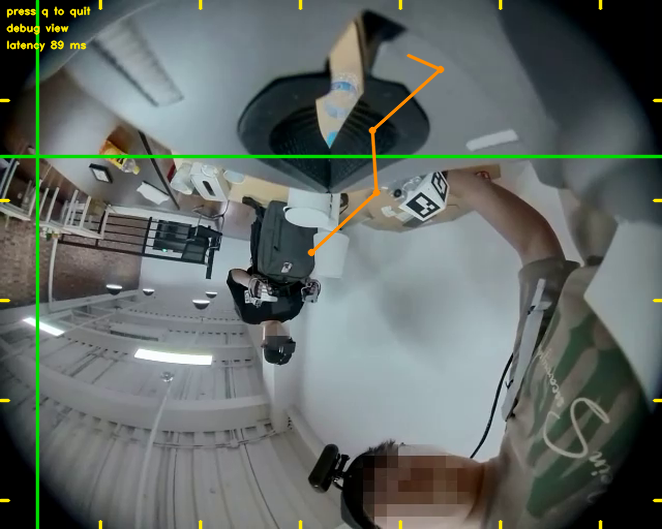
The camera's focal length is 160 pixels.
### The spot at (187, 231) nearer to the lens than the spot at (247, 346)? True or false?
True

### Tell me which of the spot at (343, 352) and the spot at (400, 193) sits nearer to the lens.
The spot at (400, 193)

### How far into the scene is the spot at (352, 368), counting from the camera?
35.2 in

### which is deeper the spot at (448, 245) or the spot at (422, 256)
The spot at (422, 256)

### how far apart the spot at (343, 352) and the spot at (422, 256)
30.8 in

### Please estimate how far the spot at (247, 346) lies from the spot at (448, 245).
160.3 in

